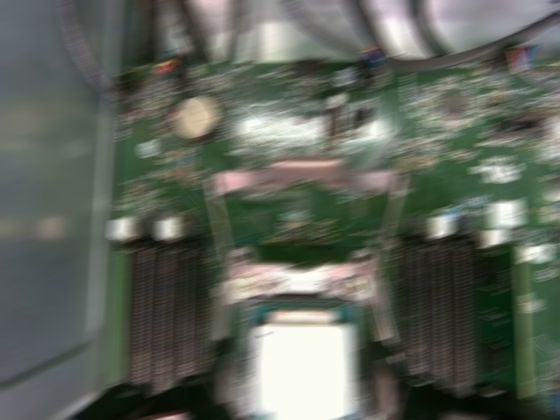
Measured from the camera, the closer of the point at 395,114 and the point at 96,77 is the point at 96,77.
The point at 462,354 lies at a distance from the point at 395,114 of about 113 mm.
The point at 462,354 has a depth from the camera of 150 mm.
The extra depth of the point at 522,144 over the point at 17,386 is 49 mm.
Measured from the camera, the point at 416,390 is 95 mm away.
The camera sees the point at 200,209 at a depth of 165 mm.
